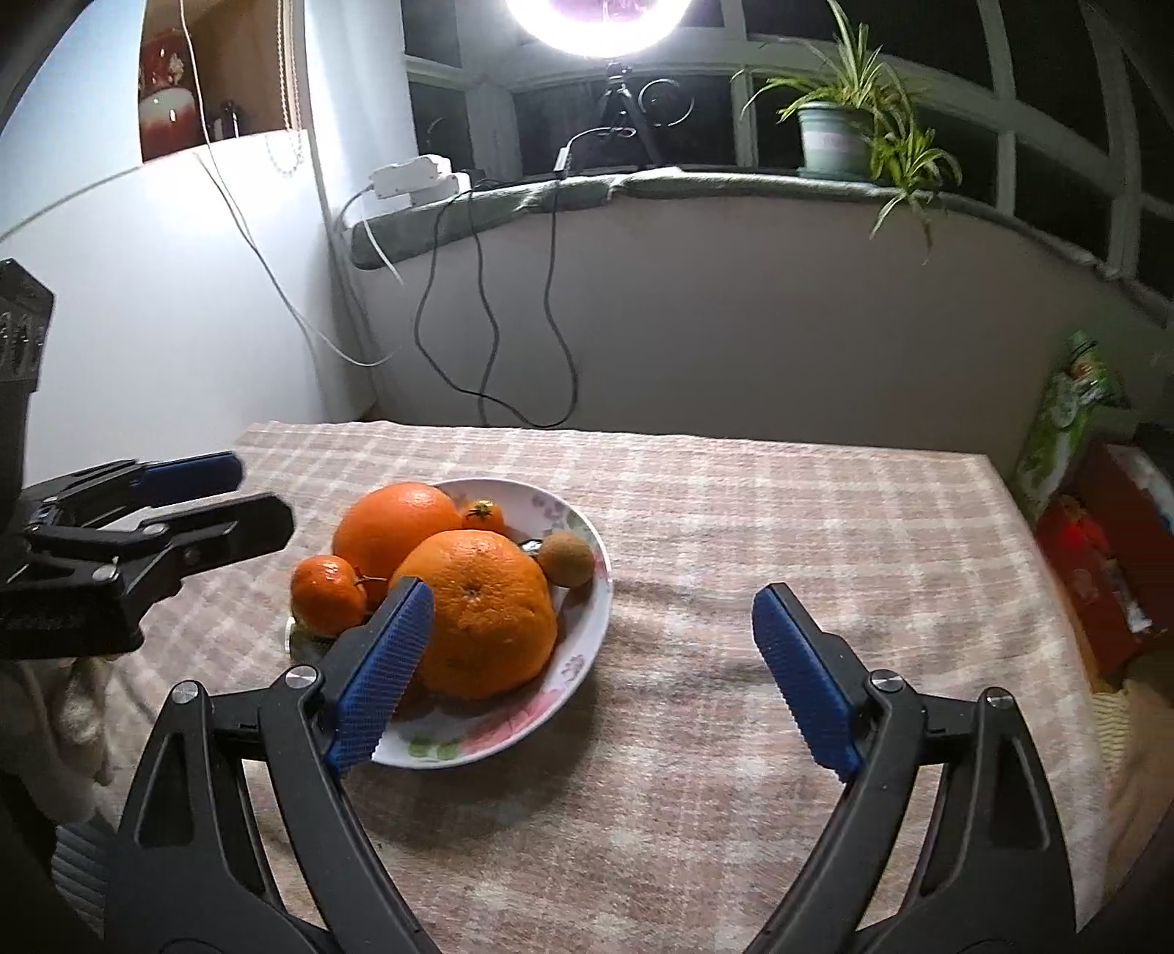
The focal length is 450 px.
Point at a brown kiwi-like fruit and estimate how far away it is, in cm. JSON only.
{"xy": [565, 559], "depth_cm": 19.9}
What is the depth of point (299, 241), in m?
0.52
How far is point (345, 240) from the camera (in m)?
0.58
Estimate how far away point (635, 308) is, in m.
0.56
